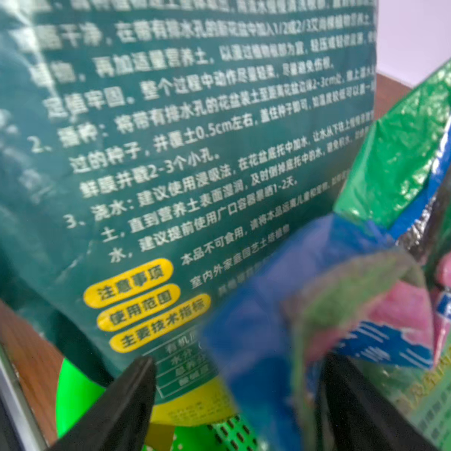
### How do I reposition the tool tip sideways and up or down so it's aimed at the fertilizer bag @ <444, 188>? Round it.
3 inches to the right, 2 inches up.

### how far till the fingertips are even with the fertilizer bag @ <444, 188>
Round it.
1 inch.

### how far is the hand from the large teal bag @ <131, 137> at the finger tips
Round it.
3 inches.

